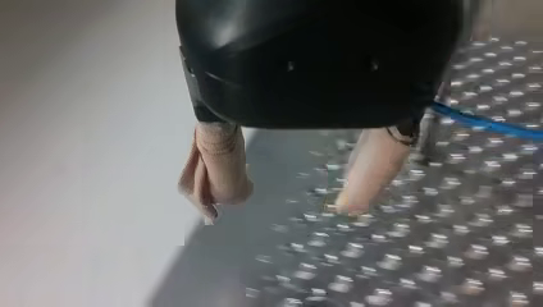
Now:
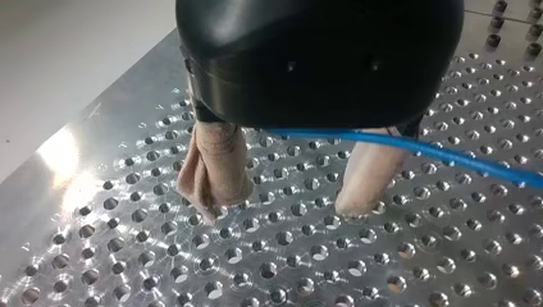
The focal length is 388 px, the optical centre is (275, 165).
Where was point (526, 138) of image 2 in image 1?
out of view
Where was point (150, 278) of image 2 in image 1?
out of view
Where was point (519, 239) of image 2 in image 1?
out of view
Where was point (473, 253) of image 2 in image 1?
out of view
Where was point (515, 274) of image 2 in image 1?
out of view
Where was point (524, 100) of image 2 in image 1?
out of view
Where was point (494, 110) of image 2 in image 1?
out of view
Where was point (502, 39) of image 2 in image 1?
out of view
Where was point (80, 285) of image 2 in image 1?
out of view
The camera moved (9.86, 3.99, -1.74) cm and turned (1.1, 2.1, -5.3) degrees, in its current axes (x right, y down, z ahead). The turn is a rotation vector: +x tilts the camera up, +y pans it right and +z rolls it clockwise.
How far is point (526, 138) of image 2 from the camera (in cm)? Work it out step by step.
In image 1: out of view, so can't triangulate
Estimated depth ≈ 25.3 cm
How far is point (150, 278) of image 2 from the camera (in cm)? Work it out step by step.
In image 1: out of view, so can't triangulate
Estimated depth ≈ 19.8 cm
